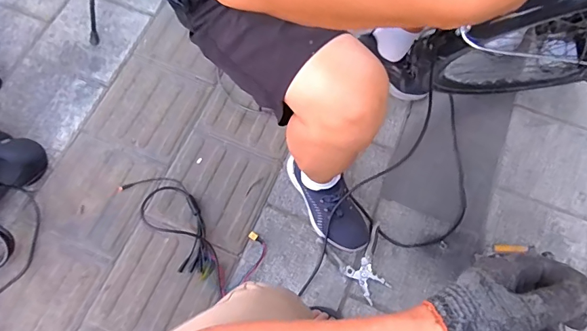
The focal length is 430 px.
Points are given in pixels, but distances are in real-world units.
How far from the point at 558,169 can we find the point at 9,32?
1.473m

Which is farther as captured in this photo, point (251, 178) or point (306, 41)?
point (251, 178)

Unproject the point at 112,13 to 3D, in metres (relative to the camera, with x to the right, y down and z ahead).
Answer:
(-0.502, -0.421, 1.176)

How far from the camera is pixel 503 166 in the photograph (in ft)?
3.492

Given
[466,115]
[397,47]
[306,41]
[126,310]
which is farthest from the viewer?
[466,115]

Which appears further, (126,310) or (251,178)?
(251,178)

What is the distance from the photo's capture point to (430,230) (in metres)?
0.993

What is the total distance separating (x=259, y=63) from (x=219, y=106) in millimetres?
508

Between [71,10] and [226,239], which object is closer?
[226,239]

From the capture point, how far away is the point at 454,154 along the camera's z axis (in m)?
1.075

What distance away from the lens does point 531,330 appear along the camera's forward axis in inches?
13.67

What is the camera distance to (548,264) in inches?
15.64

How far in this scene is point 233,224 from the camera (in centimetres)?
98.1

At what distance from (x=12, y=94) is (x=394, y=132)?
0.965 metres

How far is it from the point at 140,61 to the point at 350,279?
77.3cm

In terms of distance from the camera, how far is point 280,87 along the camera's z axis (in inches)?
23.29

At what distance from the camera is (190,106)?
1090 millimetres

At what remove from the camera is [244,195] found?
3.312 ft

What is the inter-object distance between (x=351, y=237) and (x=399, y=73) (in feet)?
1.388

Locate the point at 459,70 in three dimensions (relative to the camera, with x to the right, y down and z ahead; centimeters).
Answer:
(37.6, -21.4, 96.1)

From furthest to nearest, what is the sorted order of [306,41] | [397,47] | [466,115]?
1. [466,115]
2. [397,47]
3. [306,41]

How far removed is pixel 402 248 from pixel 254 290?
22.19 inches

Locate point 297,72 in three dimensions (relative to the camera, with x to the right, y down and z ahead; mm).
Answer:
(6, -123, 567)
